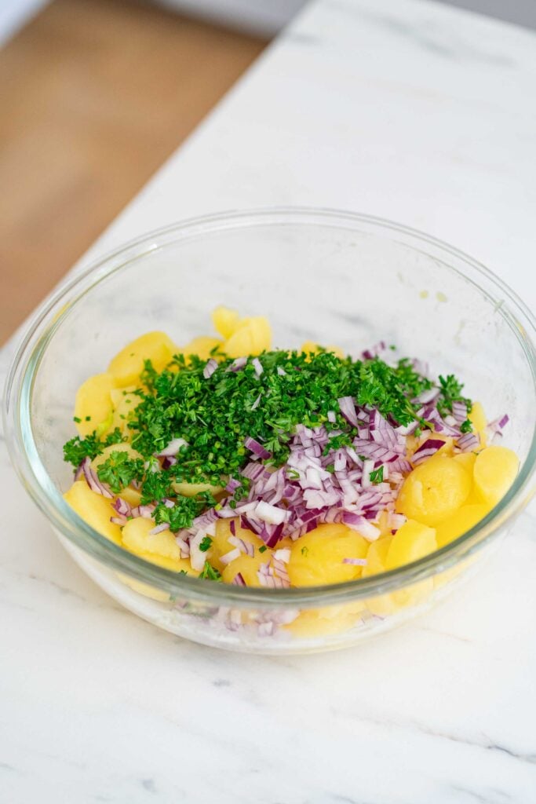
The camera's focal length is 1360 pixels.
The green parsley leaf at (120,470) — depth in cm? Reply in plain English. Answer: Roughly 59.5 centimetres from the viewpoint.
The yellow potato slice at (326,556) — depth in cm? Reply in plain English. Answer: Roughly 55.5 centimetres from the viewpoint.
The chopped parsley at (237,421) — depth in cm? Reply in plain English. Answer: Roughly 59.9 centimetres from the viewpoint.
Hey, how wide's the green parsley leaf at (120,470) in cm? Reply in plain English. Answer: Roughly 2.0 centimetres.
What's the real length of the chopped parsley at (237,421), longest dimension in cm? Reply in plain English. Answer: I'd put the chopped parsley at (237,421) at 17.5 centimetres.
